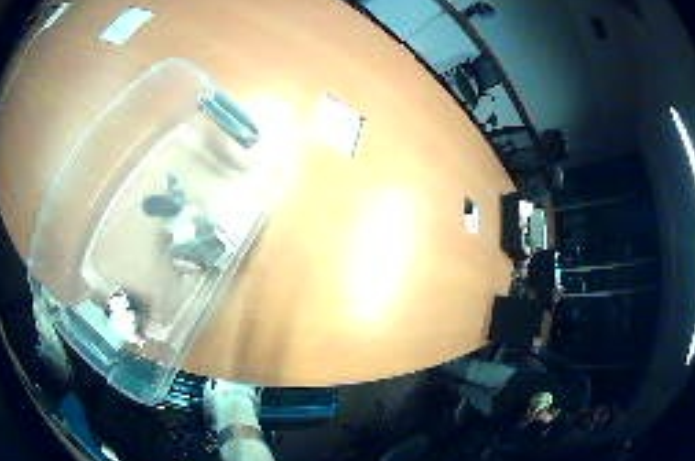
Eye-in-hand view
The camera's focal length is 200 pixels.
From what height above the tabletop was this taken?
Approx. 462 mm.
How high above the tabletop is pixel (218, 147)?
Approx. 16 mm.
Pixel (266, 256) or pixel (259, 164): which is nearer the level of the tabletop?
Pixel (266, 256).
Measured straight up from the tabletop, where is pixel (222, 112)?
Approx. 156 mm.
